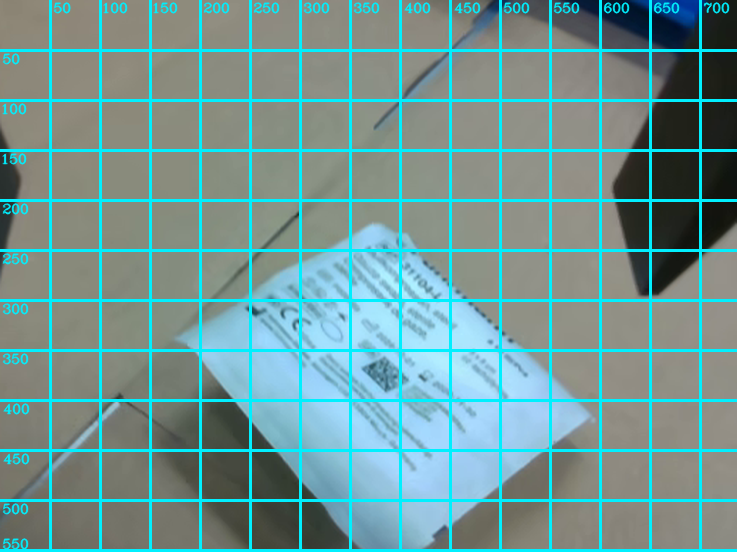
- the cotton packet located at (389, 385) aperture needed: 2.7 in.
